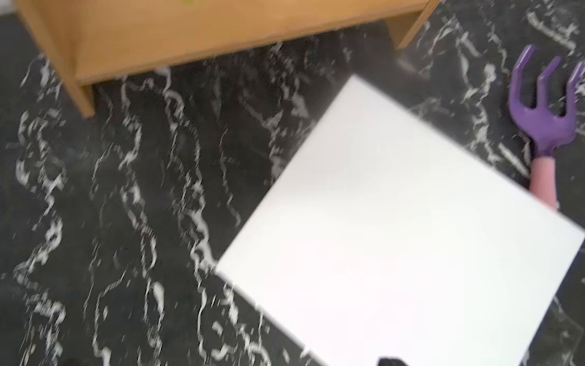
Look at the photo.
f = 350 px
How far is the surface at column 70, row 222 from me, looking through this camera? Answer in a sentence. The camera depth at the surface at column 70, row 222 is 33.2 centimetres.
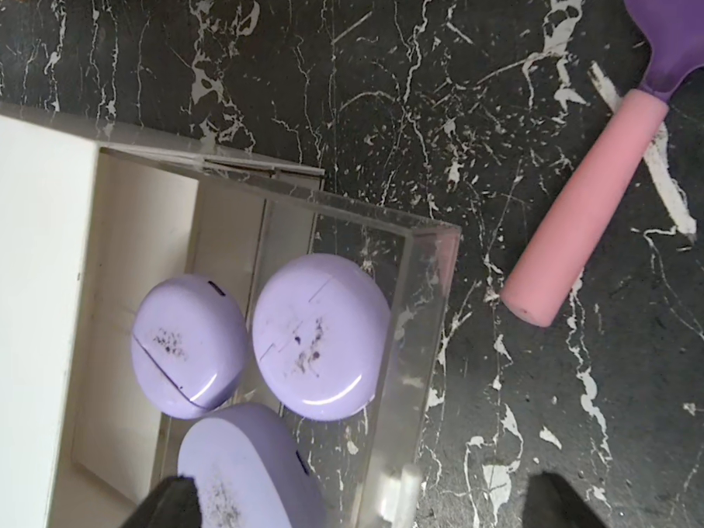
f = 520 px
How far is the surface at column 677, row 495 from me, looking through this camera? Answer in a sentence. The camera depth at the surface at column 677, row 495 is 23.1 centimetres.
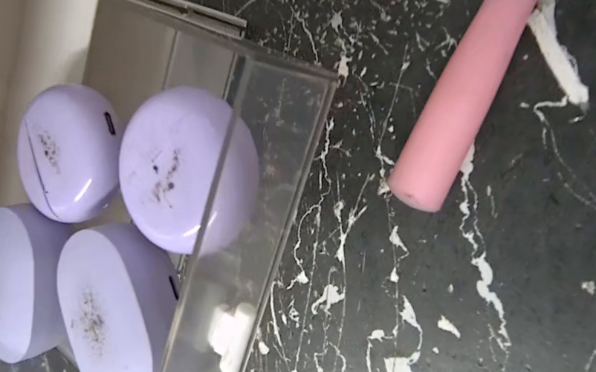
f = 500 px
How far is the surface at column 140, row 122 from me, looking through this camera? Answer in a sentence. The camera depth at the surface at column 140, row 122 is 16.6 centimetres.
